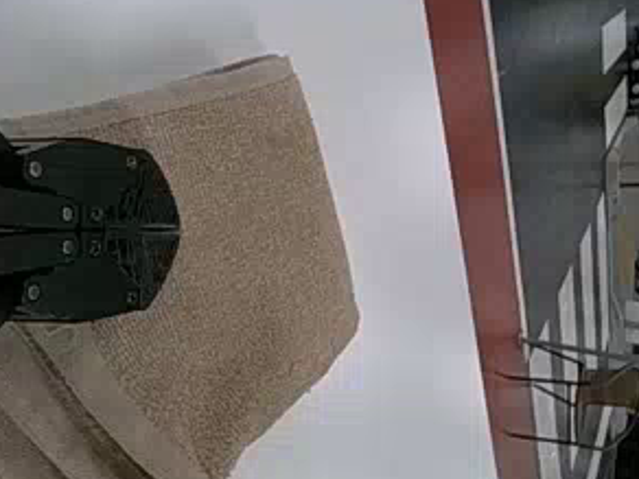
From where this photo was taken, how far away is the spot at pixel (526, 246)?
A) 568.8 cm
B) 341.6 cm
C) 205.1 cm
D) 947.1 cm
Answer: B) 341.6 cm
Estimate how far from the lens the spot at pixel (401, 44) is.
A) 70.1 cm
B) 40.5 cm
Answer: B) 40.5 cm
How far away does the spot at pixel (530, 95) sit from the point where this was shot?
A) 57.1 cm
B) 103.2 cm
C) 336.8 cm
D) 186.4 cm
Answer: C) 336.8 cm
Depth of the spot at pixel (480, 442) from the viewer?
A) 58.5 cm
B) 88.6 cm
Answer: A) 58.5 cm
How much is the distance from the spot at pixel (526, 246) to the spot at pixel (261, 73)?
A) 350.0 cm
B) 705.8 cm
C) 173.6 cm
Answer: A) 350.0 cm
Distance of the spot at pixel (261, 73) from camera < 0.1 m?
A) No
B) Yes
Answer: A) No
